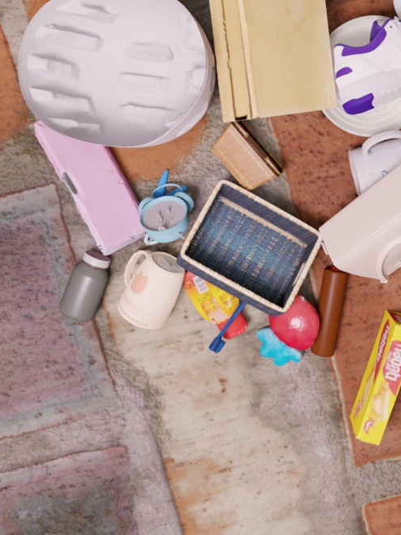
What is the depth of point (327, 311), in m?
1.187
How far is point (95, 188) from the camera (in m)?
1.107
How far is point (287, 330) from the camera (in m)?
1.174
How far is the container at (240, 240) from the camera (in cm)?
114.8
